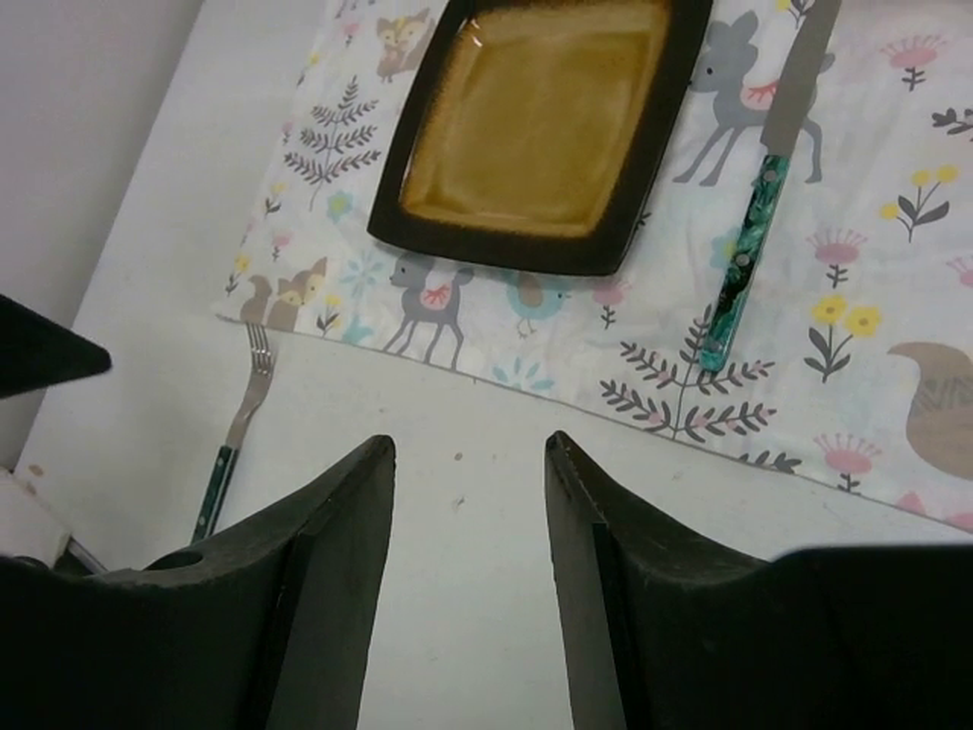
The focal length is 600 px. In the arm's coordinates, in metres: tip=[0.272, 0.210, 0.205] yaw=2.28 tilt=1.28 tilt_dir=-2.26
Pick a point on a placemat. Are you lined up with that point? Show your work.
Placemat: at (843, 391)
Going straight down, the gripper lands at: (662, 517)
Gap right in the image ≈ 0.087 m
Gap up in the image ≈ 0.048 m
Image right, in the arm's axes = (cos(yaw), sin(yaw)) = (cos(2.28), sin(2.28)) = (-0.651, 0.759)
Image up, in the arm's axes = (-sin(yaw), cos(yaw)) = (-0.759, -0.651)
Move = gap right × image right + gap up × image up = 0.087 × (-0.651, 0.759) + 0.048 × (-0.759, -0.651) = (-0.093, 0.035) m
Target = tip + move = (0.272, 0.210) + (-0.093, 0.035) = (0.179, 0.245) m
Distance to move = √((-0.093)² + 0.035²) = 0.099 m
Lined up (within 0.02 m)? 0.099 ≥ 0.02, so no
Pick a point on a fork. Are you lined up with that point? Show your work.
Fork: at (262, 358)
Going straight down, the gripper lands at: (662, 517)
Gap right in the image ≈ -0.296 m
Gap up in the image ≈ 0.143 m
Image right, in the arm's axes = (cos(yaw), sin(yaw)) = (cos(2.28), sin(2.28)) = (-0.651, 0.759)
Image up, in the arm's axes = (-sin(yaw), cos(yaw)) = (-0.759, -0.651)
Move = gap right × image right + gap up × image up = -0.296 × (-0.651, 0.759) + 0.143 × (-0.759, -0.651) = (0.084, -0.318) m
Target = tip + move = (0.272, 0.210) + (0.084, -0.318) = (0.356, -0.108) m
Distance to move = √(0.084² + (-0.318)²) = 0.329 m
Lined up (within 0.02 m)? 0.329 ≥ 0.02, so no
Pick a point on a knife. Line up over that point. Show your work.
Knife: at (801, 67)
Going straight down, the gripper lands at: (662, 517)
Gap right in the image ≈ 0.102 m
Gap up in the image ≈ 0.217 m
Image right, in the arm's axes = (cos(yaw), sin(yaw)) = (cos(2.28), sin(2.28)) = (-0.651, 0.759)
Image up, in the arm's axes = (-sin(yaw), cos(yaw)) = (-0.759, -0.651)
Move = gap right × image right + gap up × image up = 0.102 × (-0.651, 0.759) + 0.217 × (-0.759, -0.651) = (-0.231, -0.064) m
Target = tip + move = (0.272, 0.210) + (-0.231, -0.064) = (0.041, 0.146) m
Distance to move = √((-0.231)² + (-0.064)²) = 0.240 m
Already lined up (within 0.02 m)? 0.240 ≥ 0.02, so no
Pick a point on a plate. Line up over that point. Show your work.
Plate: at (541, 107)
Going straight down, the gripper lands at: (662, 517)
Gap right in the image ≈ -0.042 m
Gap up in the image ≈ 0.257 m
Image right, in the arm's axes = (cos(yaw), sin(yaw)) = (cos(2.28), sin(2.28)) = (-0.651, 0.759)
Image up, in the arm's axes = (-sin(yaw), cos(yaw)) = (-0.759, -0.651)
Move = gap right × image right + gap up × image up = -0.042 × (-0.651, 0.759) + 0.257 × (-0.759, -0.651) = (-0.168, -0.199) m
Target = tip + move = (0.272, 0.210) + (-0.168, -0.199) = (0.104, 0.011) m
Distance to move = √((-0.168)² + (-0.199)²) = 0.260 m
Already lined up (within 0.02 m)? 0.260 ≥ 0.02, so no
